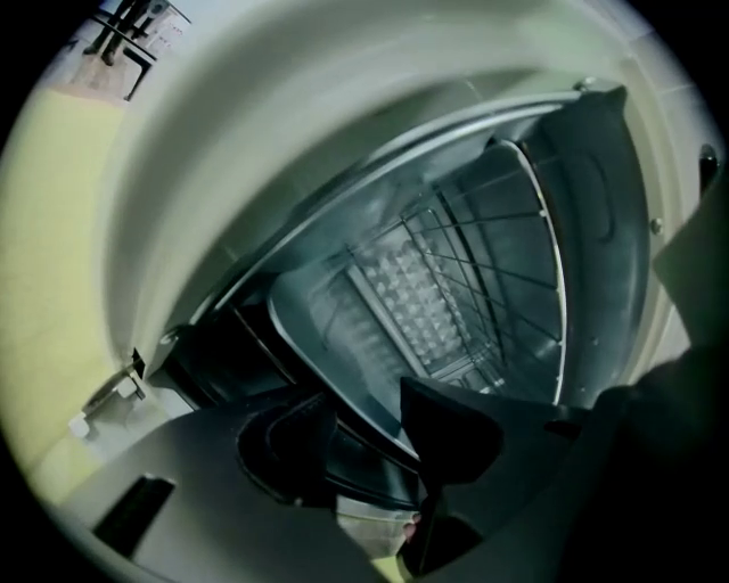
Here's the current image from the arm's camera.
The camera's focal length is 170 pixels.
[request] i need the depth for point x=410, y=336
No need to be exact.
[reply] Approx. 31 centimeters
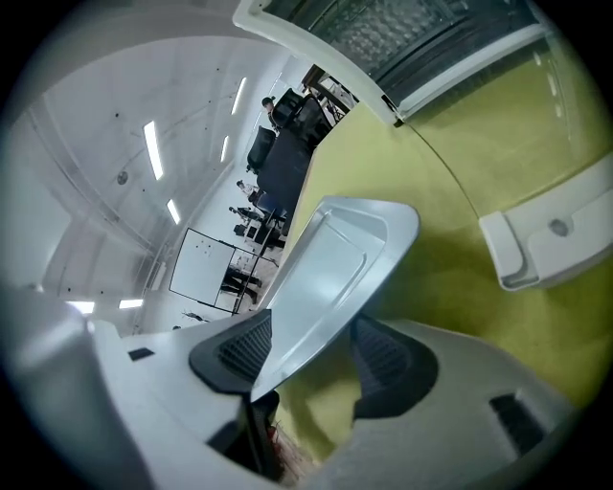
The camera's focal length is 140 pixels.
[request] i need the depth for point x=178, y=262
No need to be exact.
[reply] Approx. 202 centimeters
